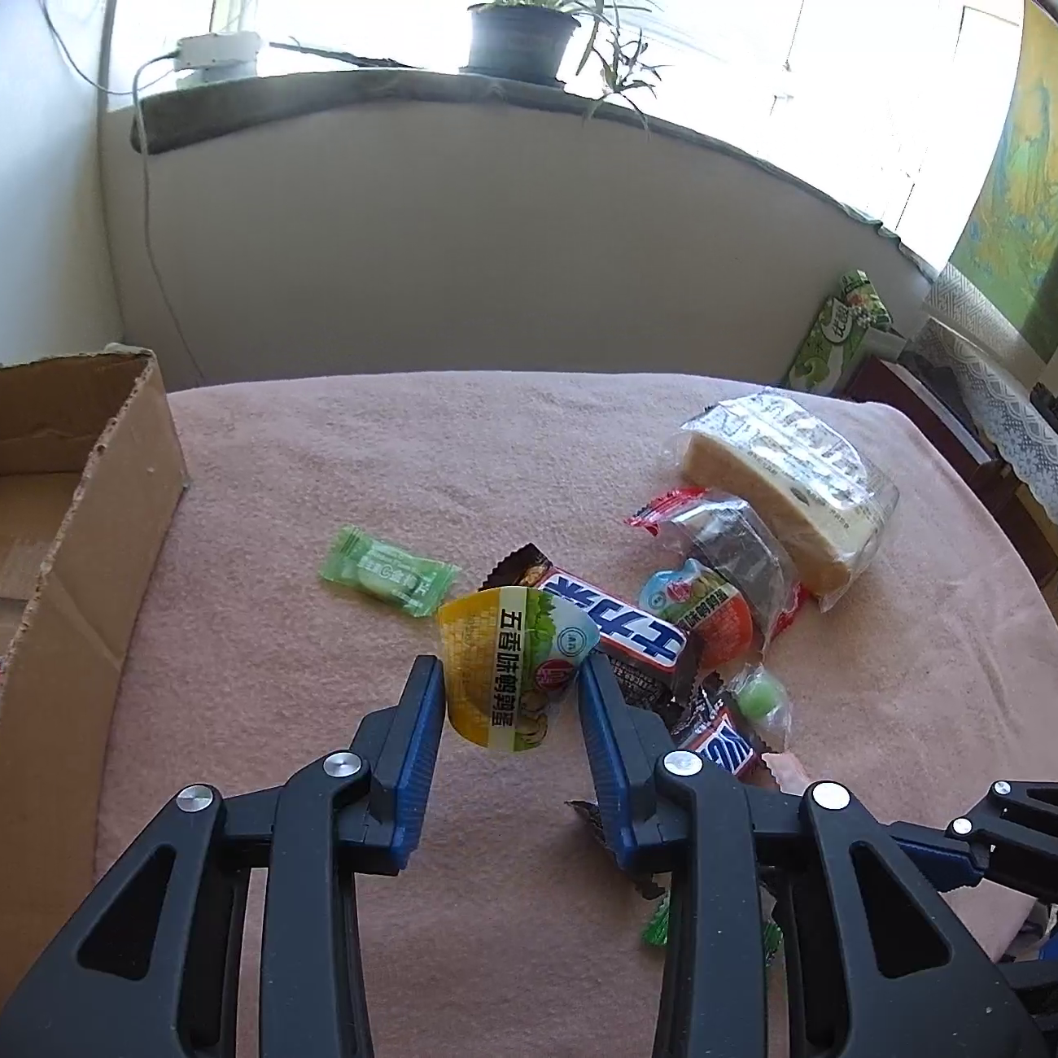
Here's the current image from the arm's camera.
Input: Give me the signed offset of the yellow packet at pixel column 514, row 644 from the camera along each of the axes x forward, y left, z up, in centimeters.
Output: [11.2, -0.1, -2.4]
